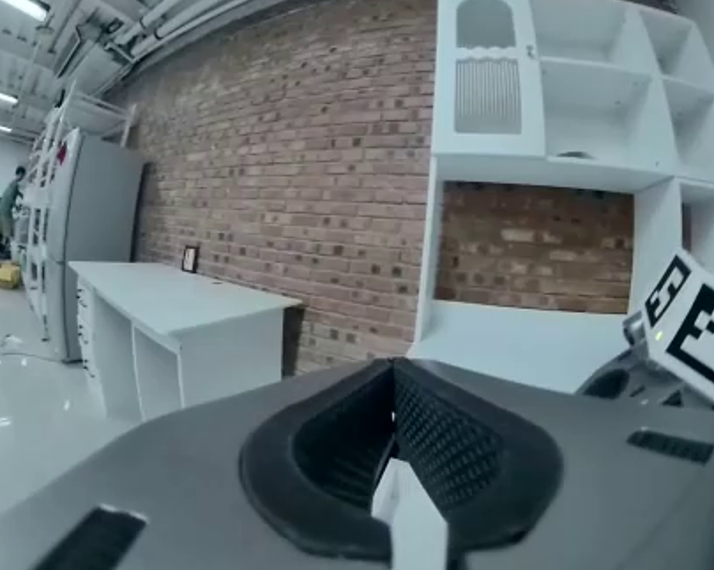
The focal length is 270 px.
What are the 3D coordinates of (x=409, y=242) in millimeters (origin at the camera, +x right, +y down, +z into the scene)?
(200, -162, 1003)

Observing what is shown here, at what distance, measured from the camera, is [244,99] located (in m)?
1.27

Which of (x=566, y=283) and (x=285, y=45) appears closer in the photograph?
(x=566, y=283)

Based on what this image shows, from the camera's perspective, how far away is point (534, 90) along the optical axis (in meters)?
0.49

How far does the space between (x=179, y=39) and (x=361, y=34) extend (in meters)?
1.89

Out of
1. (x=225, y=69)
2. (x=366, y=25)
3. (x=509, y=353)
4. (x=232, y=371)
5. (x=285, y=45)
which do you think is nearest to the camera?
(x=509, y=353)

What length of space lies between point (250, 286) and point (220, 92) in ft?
4.09

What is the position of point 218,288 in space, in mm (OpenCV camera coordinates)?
(-636, 30, 1188)

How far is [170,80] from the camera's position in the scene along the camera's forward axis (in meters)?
1.57

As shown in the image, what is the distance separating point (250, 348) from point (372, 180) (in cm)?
79.1

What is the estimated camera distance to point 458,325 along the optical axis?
0.87m

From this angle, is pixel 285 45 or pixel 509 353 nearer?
pixel 509 353

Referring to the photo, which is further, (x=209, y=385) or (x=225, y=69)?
(x=225, y=69)

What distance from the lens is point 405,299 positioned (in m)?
1.03

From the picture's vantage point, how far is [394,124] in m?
0.97

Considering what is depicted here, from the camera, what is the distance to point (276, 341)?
1071mm

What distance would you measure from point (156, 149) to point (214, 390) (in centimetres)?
187.3

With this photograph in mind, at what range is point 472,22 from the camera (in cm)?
53.3

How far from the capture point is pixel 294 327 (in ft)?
4.03

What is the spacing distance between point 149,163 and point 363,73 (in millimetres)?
1751

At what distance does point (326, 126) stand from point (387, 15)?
69.3 centimetres

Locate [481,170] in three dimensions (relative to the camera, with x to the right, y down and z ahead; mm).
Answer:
(378, -346, 704)

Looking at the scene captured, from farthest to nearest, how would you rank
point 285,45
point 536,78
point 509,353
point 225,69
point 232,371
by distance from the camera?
point 225,69
point 285,45
point 232,371
point 509,353
point 536,78
